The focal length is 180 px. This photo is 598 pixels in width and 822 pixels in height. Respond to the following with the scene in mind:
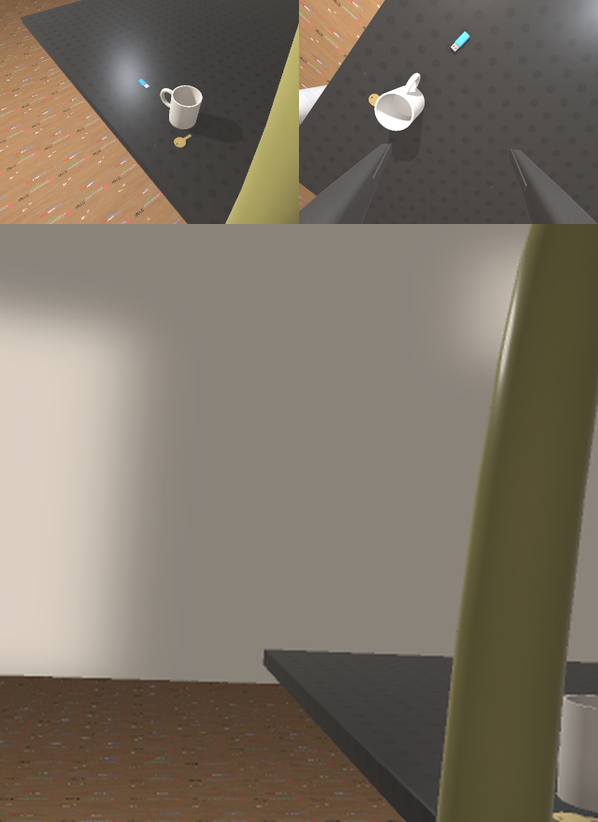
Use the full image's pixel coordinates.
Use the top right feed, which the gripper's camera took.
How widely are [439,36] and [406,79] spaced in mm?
108

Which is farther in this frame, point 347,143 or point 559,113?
point 347,143

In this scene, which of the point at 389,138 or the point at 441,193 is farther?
the point at 441,193

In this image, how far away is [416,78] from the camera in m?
0.304

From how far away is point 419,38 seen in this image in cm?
33.9

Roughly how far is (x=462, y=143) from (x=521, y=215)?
235 mm

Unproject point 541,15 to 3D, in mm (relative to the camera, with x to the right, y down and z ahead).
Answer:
(162, -169, 308)

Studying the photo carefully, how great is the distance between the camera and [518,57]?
13.00 inches

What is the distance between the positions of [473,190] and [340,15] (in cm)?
125.5

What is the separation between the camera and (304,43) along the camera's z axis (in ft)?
3.792

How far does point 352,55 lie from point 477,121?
0.290 meters

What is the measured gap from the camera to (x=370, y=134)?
40.7 centimetres

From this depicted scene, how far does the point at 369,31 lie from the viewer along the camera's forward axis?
1.129ft

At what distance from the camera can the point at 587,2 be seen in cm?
29.6

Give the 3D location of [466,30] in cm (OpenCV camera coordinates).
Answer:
(3.4, -15.1, 32.6)

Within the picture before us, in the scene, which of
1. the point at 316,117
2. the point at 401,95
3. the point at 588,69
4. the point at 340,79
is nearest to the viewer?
the point at 401,95

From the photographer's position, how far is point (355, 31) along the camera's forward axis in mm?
1102
